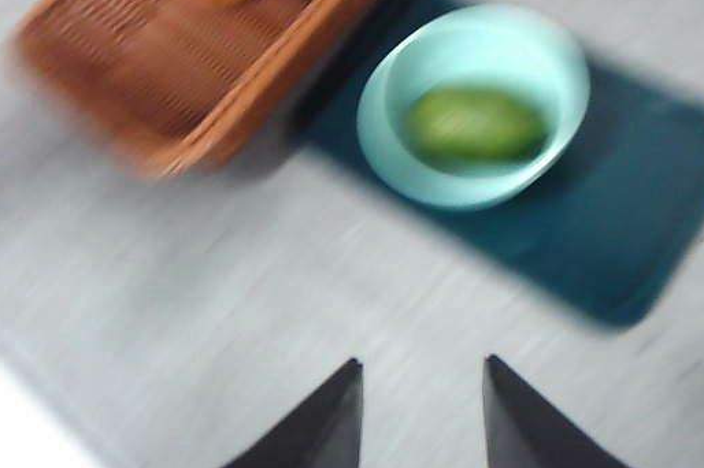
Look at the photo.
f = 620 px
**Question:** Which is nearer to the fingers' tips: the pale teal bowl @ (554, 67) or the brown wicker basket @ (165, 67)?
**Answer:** pale teal bowl

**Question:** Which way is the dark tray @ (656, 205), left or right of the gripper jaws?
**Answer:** right

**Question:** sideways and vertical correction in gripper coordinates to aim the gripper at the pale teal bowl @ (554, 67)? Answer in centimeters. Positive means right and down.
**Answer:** (7.6, -3.0)

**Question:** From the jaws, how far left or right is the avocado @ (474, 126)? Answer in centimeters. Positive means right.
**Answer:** 3.1

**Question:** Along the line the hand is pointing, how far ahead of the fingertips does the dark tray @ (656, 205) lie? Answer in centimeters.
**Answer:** 24.5

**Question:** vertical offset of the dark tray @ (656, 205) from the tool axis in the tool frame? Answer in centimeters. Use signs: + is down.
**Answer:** 4.8

